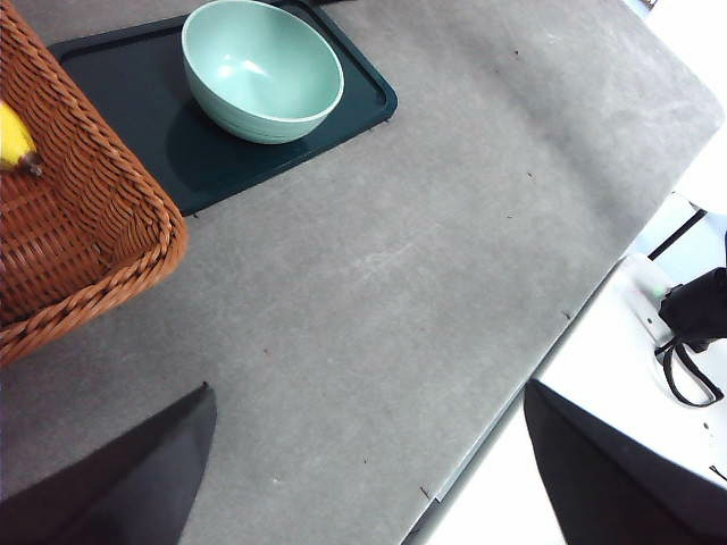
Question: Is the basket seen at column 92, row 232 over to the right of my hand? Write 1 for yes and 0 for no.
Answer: 0

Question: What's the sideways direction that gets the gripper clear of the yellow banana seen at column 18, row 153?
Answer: Right.

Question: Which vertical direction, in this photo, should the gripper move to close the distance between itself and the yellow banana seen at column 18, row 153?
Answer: Up.

